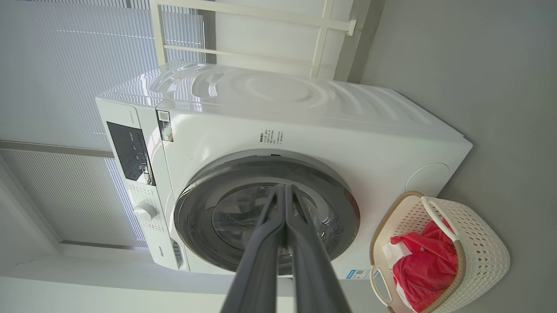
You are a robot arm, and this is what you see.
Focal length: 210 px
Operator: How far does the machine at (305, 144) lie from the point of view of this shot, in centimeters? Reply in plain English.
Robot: Somewhere near 42.9 cm.
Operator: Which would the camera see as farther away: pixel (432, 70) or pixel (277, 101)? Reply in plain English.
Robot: I think pixel (432, 70).
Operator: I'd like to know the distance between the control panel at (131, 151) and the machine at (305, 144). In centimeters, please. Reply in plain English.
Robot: Somewhere around 37.6 cm.
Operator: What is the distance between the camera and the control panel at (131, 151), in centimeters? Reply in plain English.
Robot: Approximately 46.5 cm.
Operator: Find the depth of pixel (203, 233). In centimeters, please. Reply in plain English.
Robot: Around 55.1 cm.
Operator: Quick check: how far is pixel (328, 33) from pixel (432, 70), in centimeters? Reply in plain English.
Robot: About 61.1 cm, straight-line.
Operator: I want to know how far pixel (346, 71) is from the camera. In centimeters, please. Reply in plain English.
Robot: It's about 103.4 cm away.
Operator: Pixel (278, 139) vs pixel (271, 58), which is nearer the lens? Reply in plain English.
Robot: Pixel (278, 139) is nearer the lens.
